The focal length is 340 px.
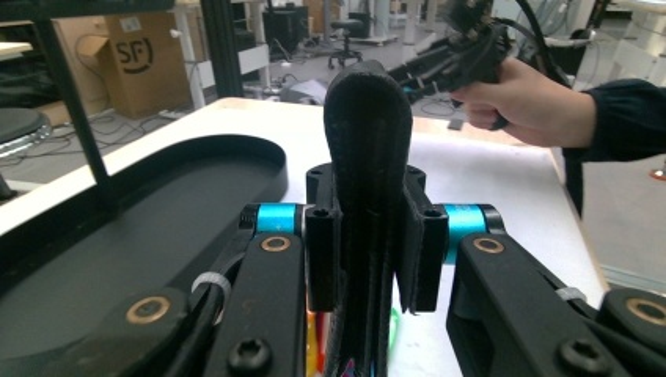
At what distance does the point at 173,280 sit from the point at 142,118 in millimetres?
2460

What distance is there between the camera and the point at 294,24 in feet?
12.02

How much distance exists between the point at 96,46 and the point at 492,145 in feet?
8.07

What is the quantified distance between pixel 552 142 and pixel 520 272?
0.35m

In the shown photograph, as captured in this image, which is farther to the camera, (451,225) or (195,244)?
(195,244)

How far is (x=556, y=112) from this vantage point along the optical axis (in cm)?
32.9

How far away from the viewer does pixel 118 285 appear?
0.830 ft

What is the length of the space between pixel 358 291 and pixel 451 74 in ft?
0.94

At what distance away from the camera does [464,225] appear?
0.275 ft

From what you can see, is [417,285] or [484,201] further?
[484,201]

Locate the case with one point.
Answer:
[369,157]

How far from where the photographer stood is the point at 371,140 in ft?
0.26

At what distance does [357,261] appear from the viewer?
0.296ft

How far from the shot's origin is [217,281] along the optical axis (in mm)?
69

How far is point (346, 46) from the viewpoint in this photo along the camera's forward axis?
3.46 metres

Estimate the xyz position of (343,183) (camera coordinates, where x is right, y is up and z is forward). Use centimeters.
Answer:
(0.2, 0.1, 8.4)

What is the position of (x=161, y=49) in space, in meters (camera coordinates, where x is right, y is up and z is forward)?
(-1.153, 0.931, 2.270)
